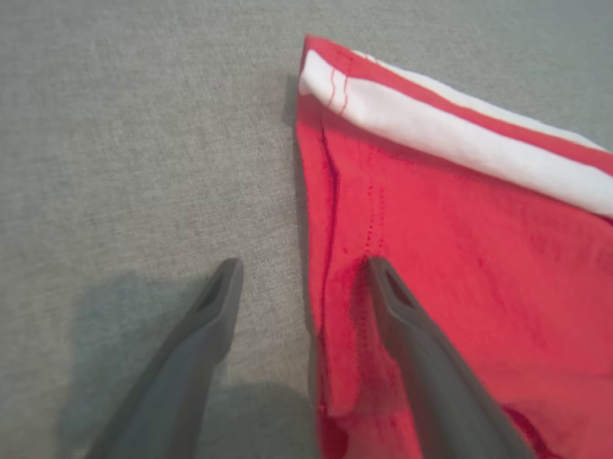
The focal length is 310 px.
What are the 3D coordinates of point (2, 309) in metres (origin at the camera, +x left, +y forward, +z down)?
(0.073, 0.072, 0.019)

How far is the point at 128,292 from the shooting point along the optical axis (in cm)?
8.3

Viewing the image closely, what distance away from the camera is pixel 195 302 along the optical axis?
0.082 metres

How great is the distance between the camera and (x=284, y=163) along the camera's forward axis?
112 millimetres

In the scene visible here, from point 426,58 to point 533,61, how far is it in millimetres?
108

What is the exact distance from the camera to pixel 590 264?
14.6cm

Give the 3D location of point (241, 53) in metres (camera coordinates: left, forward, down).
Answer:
(0.025, 0.124, -0.068)

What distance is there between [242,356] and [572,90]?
0.285 meters

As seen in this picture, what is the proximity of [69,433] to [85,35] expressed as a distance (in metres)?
0.120

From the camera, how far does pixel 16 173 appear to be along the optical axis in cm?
8.3

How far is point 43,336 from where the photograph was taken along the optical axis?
0.242ft

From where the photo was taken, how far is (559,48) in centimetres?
23.7

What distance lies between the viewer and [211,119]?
10.9 cm

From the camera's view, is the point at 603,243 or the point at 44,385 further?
the point at 603,243

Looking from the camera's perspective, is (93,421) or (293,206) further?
(293,206)

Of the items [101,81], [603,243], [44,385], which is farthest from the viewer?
[603,243]

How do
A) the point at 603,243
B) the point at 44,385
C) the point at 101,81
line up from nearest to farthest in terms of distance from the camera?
the point at 44,385 → the point at 101,81 → the point at 603,243

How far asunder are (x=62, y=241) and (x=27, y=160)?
0.026 m

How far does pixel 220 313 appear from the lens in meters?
0.078

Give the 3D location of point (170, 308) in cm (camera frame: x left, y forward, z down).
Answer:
(3.7, 8.5, 2.2)

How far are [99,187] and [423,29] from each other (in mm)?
180

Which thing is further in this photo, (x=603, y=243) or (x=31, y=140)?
(x=603, y=243)

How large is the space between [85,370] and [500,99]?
0.225 meters
